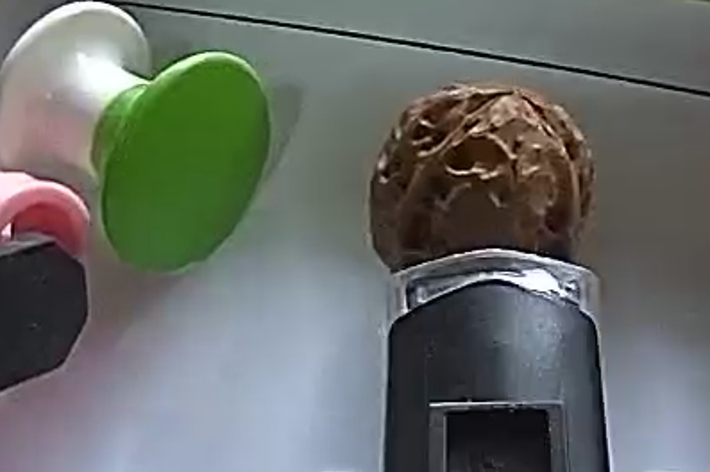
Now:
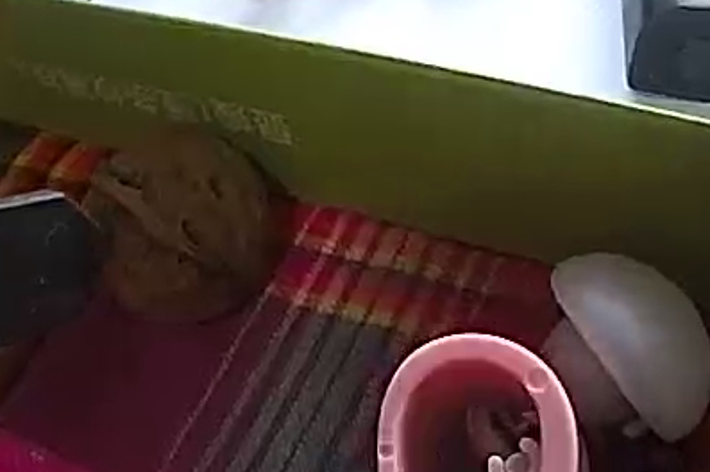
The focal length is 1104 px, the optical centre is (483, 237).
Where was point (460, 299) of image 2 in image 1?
out of view
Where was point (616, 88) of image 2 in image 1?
out of view
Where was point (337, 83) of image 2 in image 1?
out of view
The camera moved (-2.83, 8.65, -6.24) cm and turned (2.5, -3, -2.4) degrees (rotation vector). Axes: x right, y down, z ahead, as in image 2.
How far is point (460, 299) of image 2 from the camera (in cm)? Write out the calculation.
Same point in image 1: out of view, so can't triangulate
Estimated depth: about 16.0 cm
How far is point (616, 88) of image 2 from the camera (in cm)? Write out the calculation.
Same point in image 1: out of view, so can't triangulate
Estimated depth: about 18.4 cm
